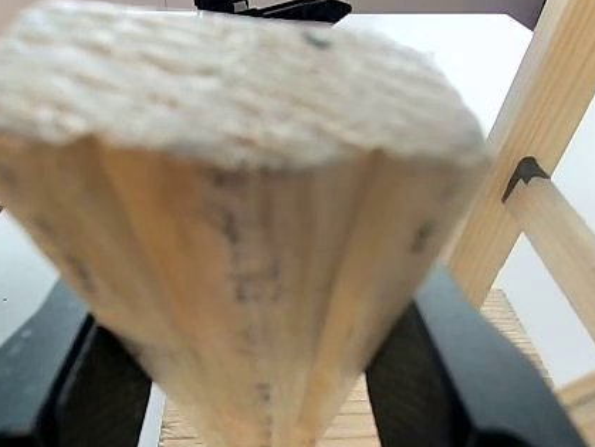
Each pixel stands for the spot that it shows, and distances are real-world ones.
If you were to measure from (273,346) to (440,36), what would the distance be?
2.757 ft

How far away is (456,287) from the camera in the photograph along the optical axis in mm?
74

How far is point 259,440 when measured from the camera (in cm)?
10.0

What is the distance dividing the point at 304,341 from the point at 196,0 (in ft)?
1.100

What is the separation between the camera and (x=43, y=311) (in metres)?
0.066

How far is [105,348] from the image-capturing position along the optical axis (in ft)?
0.219

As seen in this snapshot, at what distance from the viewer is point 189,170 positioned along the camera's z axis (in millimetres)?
43

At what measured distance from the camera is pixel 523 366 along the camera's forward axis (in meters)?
0.061

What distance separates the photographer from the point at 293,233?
5.0 cm

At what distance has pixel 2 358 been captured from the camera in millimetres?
59

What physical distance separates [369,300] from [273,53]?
0.037 meters

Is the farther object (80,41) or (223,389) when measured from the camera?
(223,389)

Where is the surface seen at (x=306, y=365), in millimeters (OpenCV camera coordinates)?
(1, 24, 73)

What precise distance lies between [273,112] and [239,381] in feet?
0.160

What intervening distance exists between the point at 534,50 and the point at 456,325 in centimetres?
21.2

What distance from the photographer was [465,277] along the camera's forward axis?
11.00 inches

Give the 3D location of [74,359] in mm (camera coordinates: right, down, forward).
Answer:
(-32, 19, 60)

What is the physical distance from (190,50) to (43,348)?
0.153ft

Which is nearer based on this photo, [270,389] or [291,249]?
[291,249]

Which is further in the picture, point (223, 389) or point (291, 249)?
point (223, 389)

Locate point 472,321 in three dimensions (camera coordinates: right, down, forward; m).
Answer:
(0.026, 0.015, 0.068)
